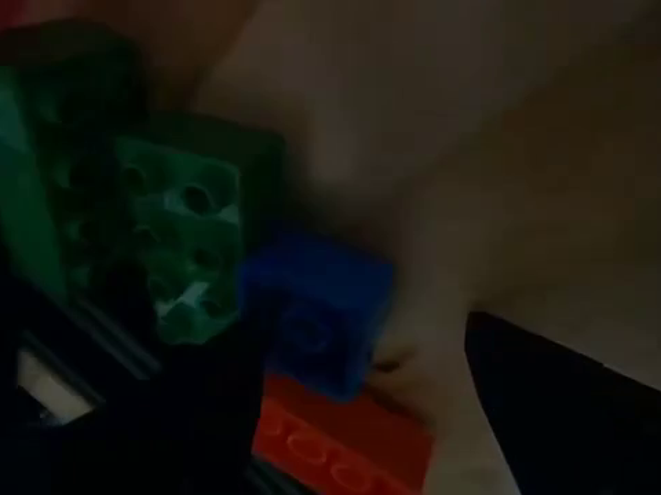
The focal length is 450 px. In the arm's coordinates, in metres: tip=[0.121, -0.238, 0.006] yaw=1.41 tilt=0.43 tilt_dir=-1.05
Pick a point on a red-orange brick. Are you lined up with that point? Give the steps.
Red-orange brick: pixel (340, 439)
Going straight down, the gripper lands at: (370, 328)
Gap right in the picture ≈ -0.005 m
Gap up in the picture ≈ -0.039 m
Picture right, in the arm's axes = (cos(yaw), sin(yaw)) = (cos(1.41), sin(1.41)) = (0.160, 0.987)
Picture up, in the arm's axes = (-sin(yaw), cos(yaw)) = (-0.987, 0.160)
Move = gap right × picture right + gap up × picture up = -0.005 × (0.160, 0.987) + (-0.039) × (-0.987, 0.160) = (0.038, -0.011) m
Goal = tip + move = (0.121, -0.238) + (0.038, -0.011) = (0.159, -0.249) m
Distance to move = √(0.038² + (-0.011)²) = 0.040 m
Lined up (within 0.02 m)? 0.040 ≥ 0.02, so no
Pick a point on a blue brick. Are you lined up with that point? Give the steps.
Blue brick: pixel (316, 315)
Going straight down, the gripper lands at: (370, 328)
Gap right in the picture ≈ -0.010 m
Gap up in the picture ≈ 0.008 m
Picture right, in the arm's axes = (cos(yaw), sin(yaw)) = (cos(1.41), sin(1.41)) = (0.160, 0.987)
Picture up, in the arm's axes = (-sin(yaw), cos(yaw)) = (-0.987, 0.160)
Move = gap right × picture right + gap up × picture up = -0.010 × (0.160, 0.987) + 0.008 × (-0.987, 0.160) = (-0.009, -0.009) m
Goal = tip + move = (0.121, -0.238) + (-0.009, -0.009) = (0.112, -0.247) m
Distance to move = √((-0.009)² + (-0.009)²) = 0.013 m
Lined up (within 0.02 m)? 0.013 < 0.02, so yes
